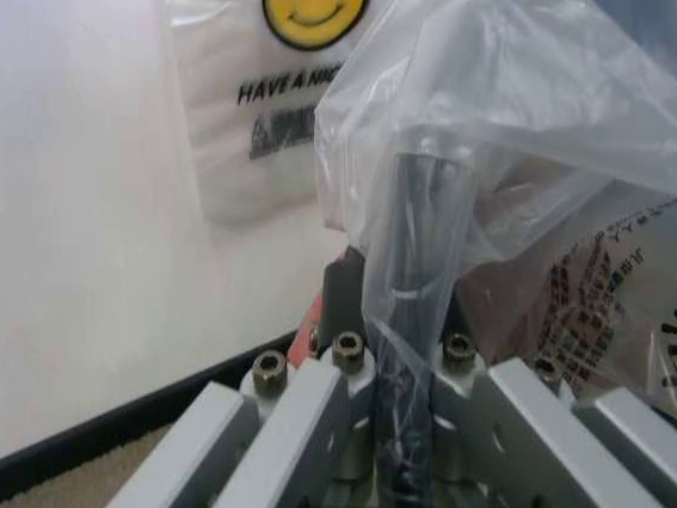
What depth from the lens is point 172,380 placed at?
0.555 m

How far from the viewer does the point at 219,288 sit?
1.742 feet

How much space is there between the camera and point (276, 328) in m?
0.601

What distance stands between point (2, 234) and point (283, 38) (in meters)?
0.328

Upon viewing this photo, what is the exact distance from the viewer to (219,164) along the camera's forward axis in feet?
1.463

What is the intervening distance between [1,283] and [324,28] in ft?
1.336

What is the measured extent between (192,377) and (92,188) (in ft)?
0.792

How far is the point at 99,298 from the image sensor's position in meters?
0.468

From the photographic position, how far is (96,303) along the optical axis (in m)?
0.468

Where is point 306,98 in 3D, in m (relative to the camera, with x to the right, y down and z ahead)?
(-0.038, -0.140, 0.466)

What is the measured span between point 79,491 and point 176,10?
474 mm

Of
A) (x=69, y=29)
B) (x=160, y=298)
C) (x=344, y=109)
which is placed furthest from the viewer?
(x=160, y=298)

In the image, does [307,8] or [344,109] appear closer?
[344,109]

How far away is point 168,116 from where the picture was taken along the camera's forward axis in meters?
0.426

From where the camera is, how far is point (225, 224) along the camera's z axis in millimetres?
489

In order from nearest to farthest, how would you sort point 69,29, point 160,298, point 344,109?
point 344,109
point 69,29
point 160,298

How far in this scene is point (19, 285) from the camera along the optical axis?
16.80 inches

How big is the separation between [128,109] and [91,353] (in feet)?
0.786

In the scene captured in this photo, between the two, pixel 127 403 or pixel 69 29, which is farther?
pixel 127 403

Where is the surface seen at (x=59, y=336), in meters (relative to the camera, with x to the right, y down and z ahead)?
(-0.332, 0.073, 0.465)

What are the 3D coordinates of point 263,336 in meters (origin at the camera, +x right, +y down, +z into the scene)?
(-0.113, 0.094, 0.594)

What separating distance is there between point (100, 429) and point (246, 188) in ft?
1.060

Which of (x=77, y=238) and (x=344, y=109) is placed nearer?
(x=344, y=109)
